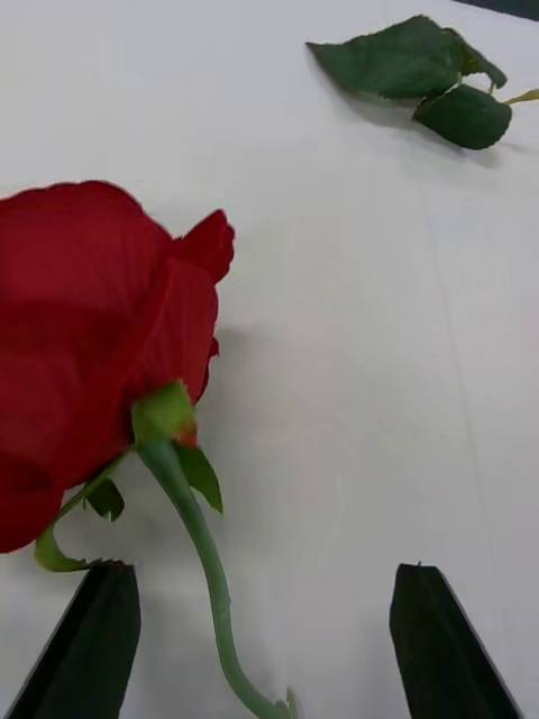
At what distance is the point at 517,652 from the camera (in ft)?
0.49

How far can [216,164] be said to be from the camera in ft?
0.61

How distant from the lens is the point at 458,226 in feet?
0.68

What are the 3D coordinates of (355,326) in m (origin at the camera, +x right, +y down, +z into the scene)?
(0.035, -0.013, 0.176)

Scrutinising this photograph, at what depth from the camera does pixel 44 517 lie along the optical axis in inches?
3.96

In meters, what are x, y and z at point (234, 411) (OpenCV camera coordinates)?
(-0.011, 0.018, 0.154)

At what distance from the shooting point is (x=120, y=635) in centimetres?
10.7

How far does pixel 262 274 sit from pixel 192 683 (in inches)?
5.41

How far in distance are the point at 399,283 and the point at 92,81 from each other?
156 mm

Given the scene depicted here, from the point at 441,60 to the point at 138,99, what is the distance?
5.48 inches

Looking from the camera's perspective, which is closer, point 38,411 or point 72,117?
point 38,411

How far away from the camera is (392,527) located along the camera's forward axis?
0.503 ft

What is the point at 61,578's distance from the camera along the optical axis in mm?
126

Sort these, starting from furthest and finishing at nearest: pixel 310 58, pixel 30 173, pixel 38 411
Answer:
pixel 310 58, pixel 30 173, pixel 38 411

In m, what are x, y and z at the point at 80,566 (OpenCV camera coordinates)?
(-0.054, 0.059, 0.125)

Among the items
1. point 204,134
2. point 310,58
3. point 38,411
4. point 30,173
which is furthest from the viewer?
point 310,58

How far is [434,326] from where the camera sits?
0.18m

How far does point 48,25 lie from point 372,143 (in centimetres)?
15.3

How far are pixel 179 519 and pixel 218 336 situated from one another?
6.4cm

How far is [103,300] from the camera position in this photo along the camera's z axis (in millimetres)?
89

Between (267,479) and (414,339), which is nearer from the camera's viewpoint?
(267,479)

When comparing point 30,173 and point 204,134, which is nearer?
point 30,173
